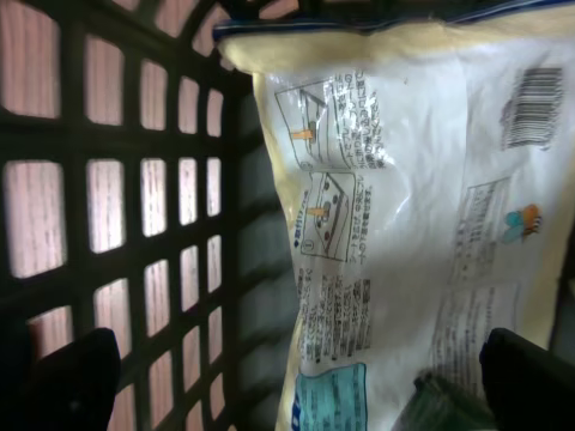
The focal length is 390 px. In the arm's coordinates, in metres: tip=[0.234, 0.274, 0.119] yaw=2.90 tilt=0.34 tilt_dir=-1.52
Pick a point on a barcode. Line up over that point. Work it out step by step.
Barcode: at (537, 99)
Where the gripper would land: (305, 294)
Error right in the picture ≈ 0.072 m
Error up in the picture ≈ 0.067 m
Picture right, in the arm's axes = (cos(yaw), sin(yaw)) = (cos(2.90), sin(2.90)) = (-0.971, 0.239)
Picture up, in the arm's axes = (-sin(yaw), cos(yaw)) = (-0.239, -0.971)
Move = error right * picture right + error up * picture up = 0.072 * (-0.971, 0.239) + 0.067 * (-0.239, -0.971) = (-0.086, -0.048) m
Goal = tip + move = (0.234, 0.274) + (-0.086, -0.048) = (0.148, 0.226) m
Distance to move = sqrt((-0.086)^2 + (-0.048)^2) = 0.098 m
Lined up already (within 0.02 m)? 0.098 >= 0.02, so no
